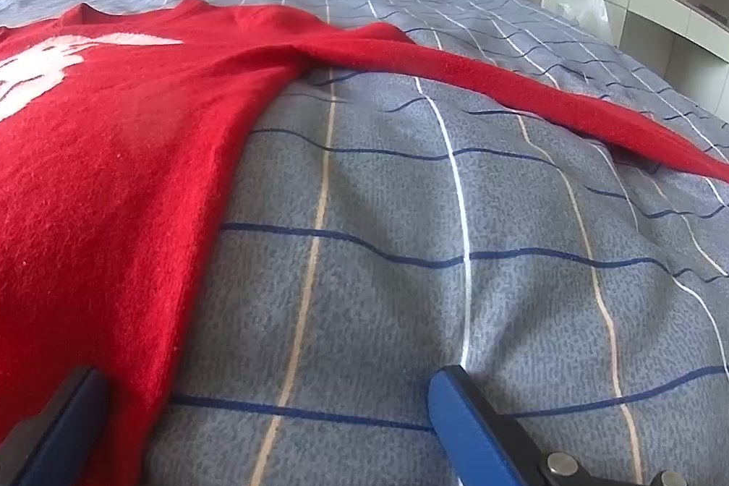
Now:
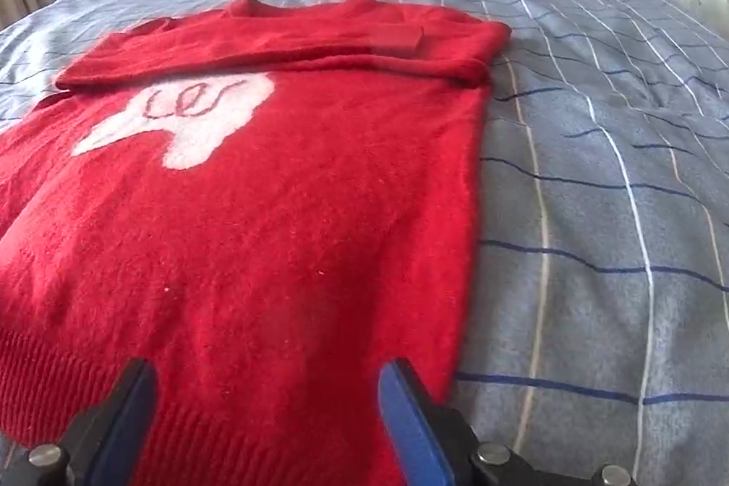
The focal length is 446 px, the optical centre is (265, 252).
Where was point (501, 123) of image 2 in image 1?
[301, 99]
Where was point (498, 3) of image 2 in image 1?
[344, 8]
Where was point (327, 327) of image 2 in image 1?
[19, 322]
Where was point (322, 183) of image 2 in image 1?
[58, 163]
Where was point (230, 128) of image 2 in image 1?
out of view
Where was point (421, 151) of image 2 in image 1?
[180, 125]
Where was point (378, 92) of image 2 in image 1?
[164, 77]
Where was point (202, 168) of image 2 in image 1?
out of view
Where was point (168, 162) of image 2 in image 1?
out of view
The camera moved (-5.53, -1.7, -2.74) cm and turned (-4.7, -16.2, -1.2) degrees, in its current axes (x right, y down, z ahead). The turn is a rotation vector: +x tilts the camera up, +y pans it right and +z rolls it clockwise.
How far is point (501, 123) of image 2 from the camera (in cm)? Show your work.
In image 1: (301, 99)
Lens distortion: too large to triangulate
Depth by eye ≈ 20.7 cm
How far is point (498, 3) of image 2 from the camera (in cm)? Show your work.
In image 1: (344, 8)
Lens distortion: too large to triangulate
Depth by eye ≈ 38.4 cm
